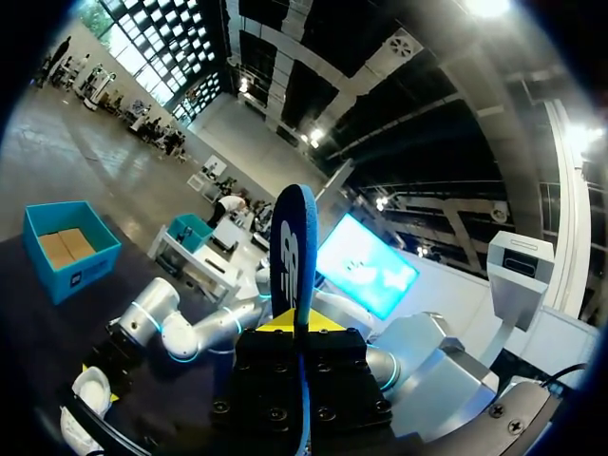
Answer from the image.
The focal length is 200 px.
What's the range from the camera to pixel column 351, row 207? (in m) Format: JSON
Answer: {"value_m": 8.375}
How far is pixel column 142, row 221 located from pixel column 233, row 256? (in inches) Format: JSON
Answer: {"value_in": 78.2}
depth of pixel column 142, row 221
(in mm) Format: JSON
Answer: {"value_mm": 2435}
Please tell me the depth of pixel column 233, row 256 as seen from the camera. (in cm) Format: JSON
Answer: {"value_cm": 392.9}
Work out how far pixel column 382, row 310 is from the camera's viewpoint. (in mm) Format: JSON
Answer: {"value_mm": 1828}
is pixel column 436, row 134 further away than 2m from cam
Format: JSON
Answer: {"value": true}
